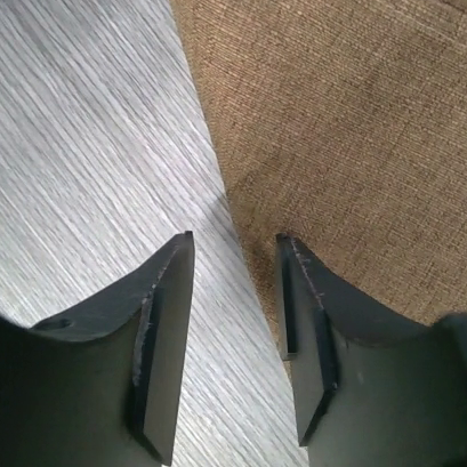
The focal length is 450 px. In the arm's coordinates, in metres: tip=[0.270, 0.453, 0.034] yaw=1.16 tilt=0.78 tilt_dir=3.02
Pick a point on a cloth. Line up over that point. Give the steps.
Cloth: pixel (403, 93)
Where the gripper would land: (246, 239)
Gap right in the picture ≈ 0.051 m
Gap up in the picture ≈ 0.051 m
Picture right, in the arm's axes = (cos(yaw), sin(yaw)) = (cos(1.16), sin(1.16)) = (0.399, 0.917)
Picture up, in the arm's axes = (-sin(yaw), cos(yaw)) = (-0.917, 0.399)
Move = gap right * picture right + gap up * picture up = 0.051 * (0.399, 0.917) + 0.051 * (-0.917, 0.399) = (-0.026, 0.067) m
Goal = tip + move = (0.270, 0.453) + (-0.026, 0.067) = (0.244, 0.520) m
Distance to move = sqrt((-0.026)^2 + 0.067^2) = 0.072 m
Lined up before moving (within 0.02 m)? 0.072 >= 0.02, so no
